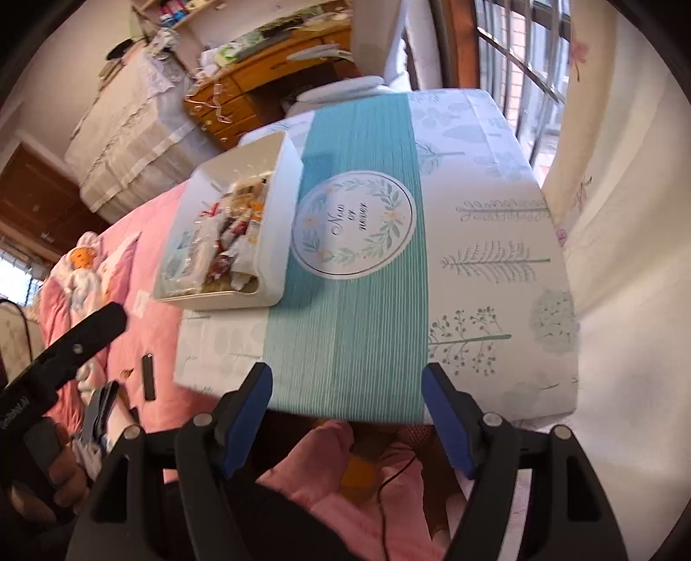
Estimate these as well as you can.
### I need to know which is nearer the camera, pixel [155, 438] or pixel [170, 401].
pixel [155, 438]

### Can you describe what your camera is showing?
A white bin of packaged items sits on a table with a teal and white leaf-patterned cover, beside a pink-covered surface in a cluttered room, with dark gripper jaws in the foreground.

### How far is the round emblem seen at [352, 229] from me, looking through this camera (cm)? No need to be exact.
38 cm

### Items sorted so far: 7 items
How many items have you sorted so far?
I have sorted 7 items so far.

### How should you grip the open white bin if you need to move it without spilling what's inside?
By its sides, keeping it level

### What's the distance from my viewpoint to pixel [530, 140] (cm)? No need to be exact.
52 cm

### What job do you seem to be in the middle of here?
It looks like I'm about to pick items out of a bin or put them into it, though nothing is in my gripper yet.

